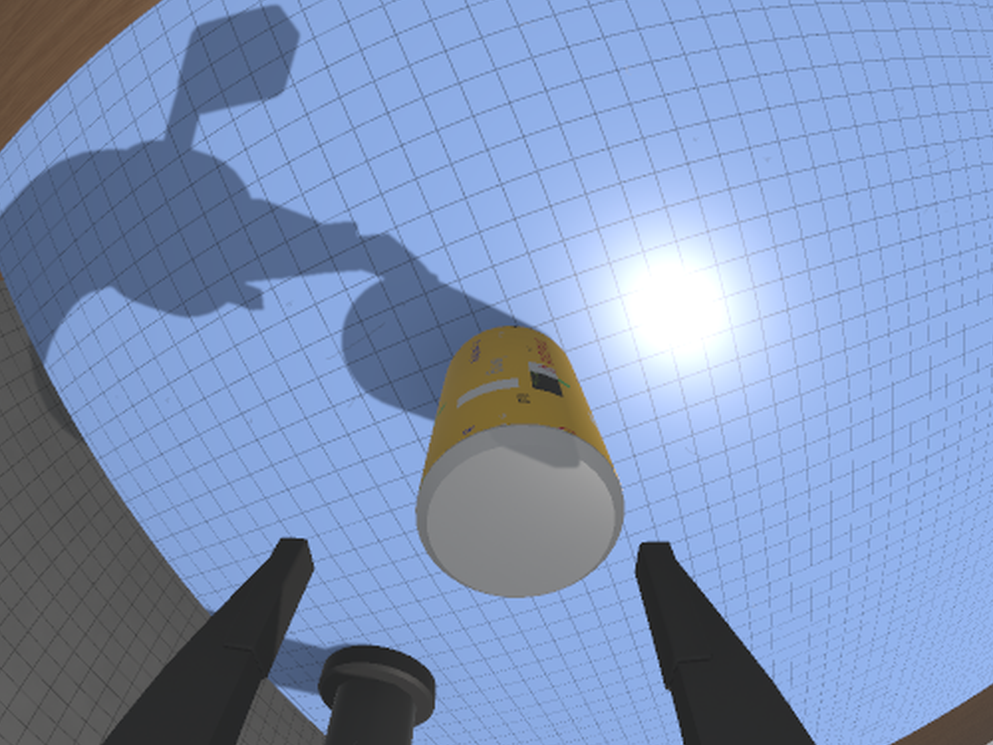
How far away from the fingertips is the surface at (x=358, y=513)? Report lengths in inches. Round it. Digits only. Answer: 8
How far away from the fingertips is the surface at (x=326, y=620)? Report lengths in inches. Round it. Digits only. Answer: 11
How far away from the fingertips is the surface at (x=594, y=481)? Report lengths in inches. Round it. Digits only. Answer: 2
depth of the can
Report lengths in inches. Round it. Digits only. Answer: 6
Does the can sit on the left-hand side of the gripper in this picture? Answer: no
